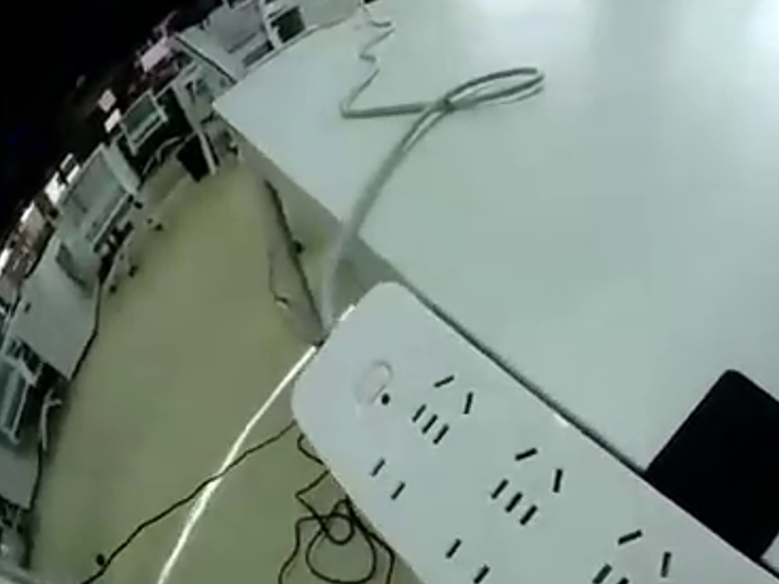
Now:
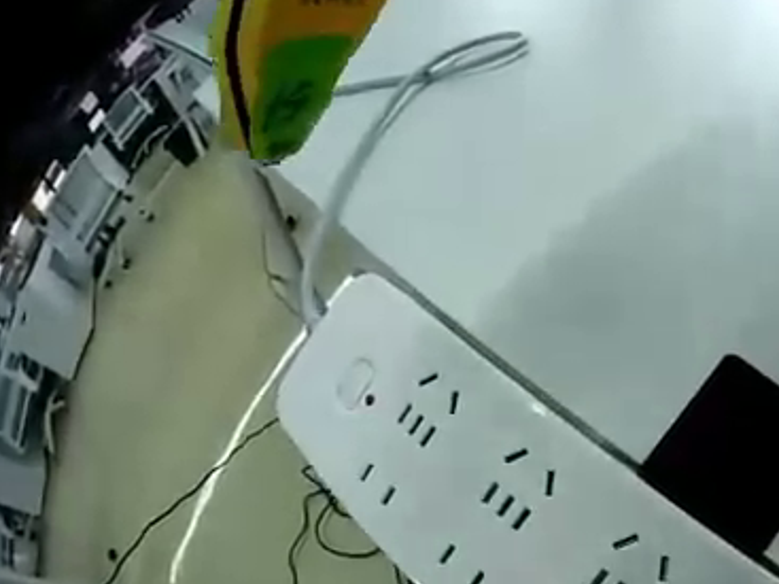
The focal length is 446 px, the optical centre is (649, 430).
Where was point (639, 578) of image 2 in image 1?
[642, 574]
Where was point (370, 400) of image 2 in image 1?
[385, 399]
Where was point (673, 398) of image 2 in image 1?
[676, 408]
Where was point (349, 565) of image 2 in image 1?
out of view
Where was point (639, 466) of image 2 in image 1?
[643, 470]
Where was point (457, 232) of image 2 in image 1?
[474, 251]
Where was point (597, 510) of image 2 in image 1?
[602, 507]
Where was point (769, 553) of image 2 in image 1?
[768, 556]
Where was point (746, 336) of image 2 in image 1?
[744, 354]
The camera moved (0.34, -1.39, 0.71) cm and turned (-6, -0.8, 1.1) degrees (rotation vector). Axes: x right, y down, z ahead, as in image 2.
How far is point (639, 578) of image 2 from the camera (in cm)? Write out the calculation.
In image 1: (642, 574)
Lens distortion: small
Without the rotation = (642, 574) rotated by (6, 0.8, -1.1) degrees = (651, 524)
Parallax in y = 524 - 578 = -54 px
Pixels from centre = 524 - 430 = 94 px
Depth = (focal length · move down - pixels from centre · move ahead) / parallax = (446 · (-1.39) - 94 · 0.71) / (-54) = (-619.94 - 66.74) / (-54) = -686.68 / (-54) = 12.7 cm
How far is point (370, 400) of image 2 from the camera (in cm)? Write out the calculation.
In image 1: (385, 399)
Lens distortion: too large to triangulate
Estimated depth ≈ 13.3 cm
